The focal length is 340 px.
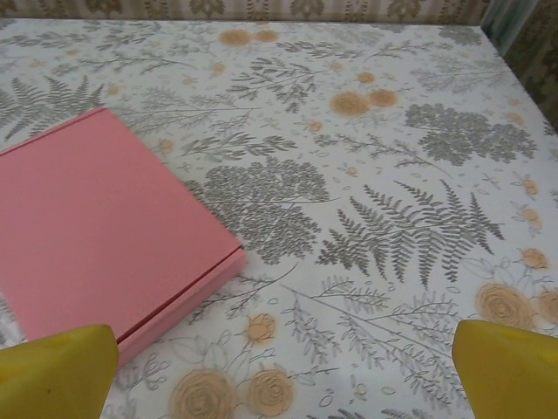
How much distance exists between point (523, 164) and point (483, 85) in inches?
4.85

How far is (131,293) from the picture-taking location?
8.30 inches

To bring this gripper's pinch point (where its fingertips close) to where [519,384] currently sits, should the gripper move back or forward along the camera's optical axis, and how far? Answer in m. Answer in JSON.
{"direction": "back", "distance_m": 0.023}

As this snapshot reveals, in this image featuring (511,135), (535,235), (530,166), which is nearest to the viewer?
(535,235)

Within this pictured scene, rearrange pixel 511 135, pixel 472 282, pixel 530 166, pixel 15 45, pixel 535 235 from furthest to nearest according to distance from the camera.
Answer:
1. pixel 15 45
2. pixel 511 135
3. pixel 530 166
4. pixel 535 235
5. pixel 472 282

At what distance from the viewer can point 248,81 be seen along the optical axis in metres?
0.382

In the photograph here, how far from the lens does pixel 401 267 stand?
26.0 cm

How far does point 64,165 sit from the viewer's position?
0.266 metres

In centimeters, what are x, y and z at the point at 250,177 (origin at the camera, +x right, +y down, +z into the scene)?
(-2.7, -2.8, 30.3)

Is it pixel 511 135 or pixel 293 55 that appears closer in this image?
pixel 511 135

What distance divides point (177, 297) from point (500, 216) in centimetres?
26.9

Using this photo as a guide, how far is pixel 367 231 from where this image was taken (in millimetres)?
276

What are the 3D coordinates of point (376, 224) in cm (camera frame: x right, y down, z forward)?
(7.8, 1.3, 28.1)

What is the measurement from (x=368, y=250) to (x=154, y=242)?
6.25 inches

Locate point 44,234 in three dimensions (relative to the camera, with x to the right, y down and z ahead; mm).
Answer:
(-163, 17, 231)

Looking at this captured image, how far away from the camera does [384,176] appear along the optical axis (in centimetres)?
31.0

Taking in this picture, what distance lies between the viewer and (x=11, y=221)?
236 mm

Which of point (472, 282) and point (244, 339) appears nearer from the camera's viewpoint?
point (244, 339)

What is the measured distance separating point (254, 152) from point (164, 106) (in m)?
0.115

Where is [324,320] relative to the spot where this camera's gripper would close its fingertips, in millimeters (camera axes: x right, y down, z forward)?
(29, 41, 141)

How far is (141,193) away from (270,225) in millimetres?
102

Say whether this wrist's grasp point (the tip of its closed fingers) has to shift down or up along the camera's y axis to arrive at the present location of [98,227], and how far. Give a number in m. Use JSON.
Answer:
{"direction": "up", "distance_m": 0.023}

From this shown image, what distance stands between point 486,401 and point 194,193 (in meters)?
0.251

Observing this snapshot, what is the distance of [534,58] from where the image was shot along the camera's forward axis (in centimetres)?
45.4

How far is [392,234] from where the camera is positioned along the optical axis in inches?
10.88

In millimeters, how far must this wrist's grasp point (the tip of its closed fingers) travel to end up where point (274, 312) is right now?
148
